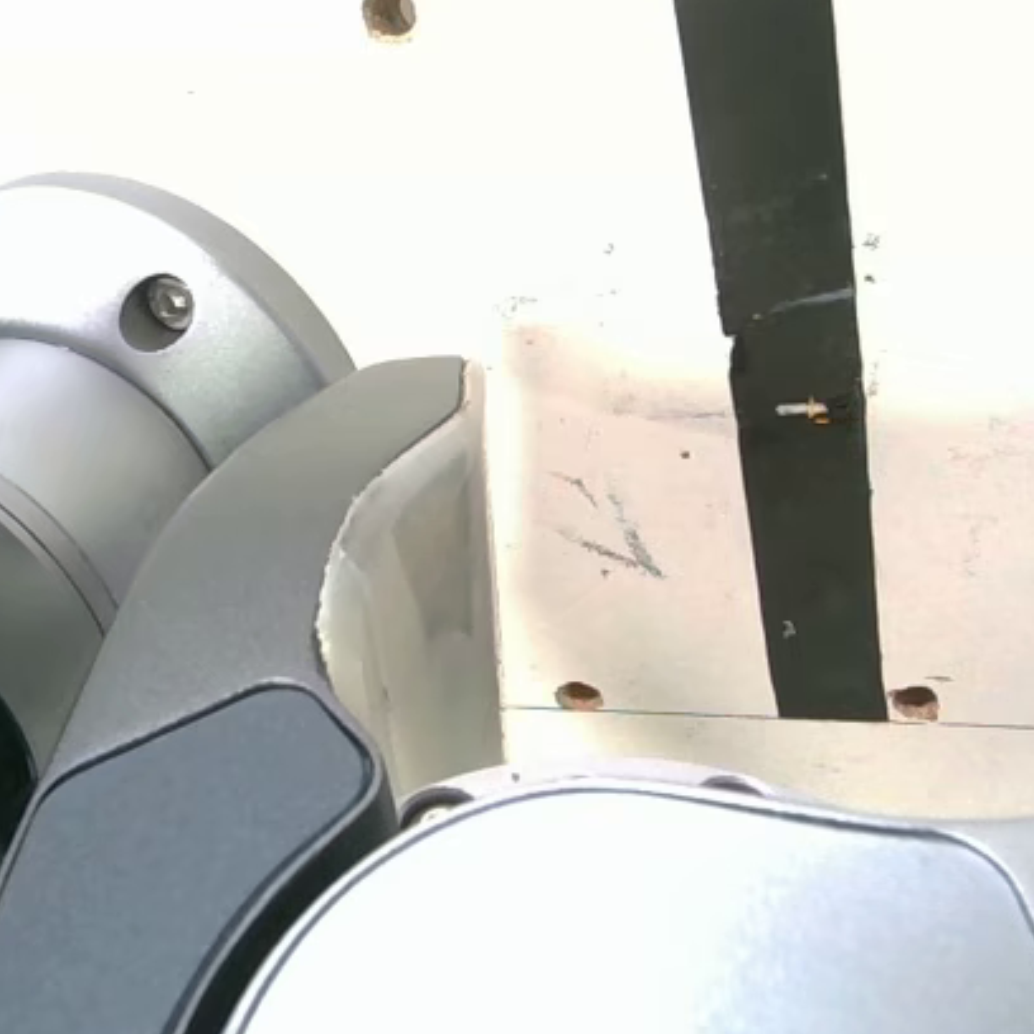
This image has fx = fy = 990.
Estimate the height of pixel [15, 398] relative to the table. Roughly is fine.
4 centimeters
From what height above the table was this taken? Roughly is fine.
15 centimeters
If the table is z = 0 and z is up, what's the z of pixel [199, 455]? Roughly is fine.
2 centimeters
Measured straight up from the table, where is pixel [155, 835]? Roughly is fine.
11 centimeters
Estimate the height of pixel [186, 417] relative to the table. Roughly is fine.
2 centimeters
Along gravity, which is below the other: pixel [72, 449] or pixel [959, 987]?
pixel [72, 449]
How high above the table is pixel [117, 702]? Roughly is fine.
10 centimeters
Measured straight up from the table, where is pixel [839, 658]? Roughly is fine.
0 centimeters
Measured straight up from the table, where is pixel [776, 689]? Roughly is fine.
0 centimeters
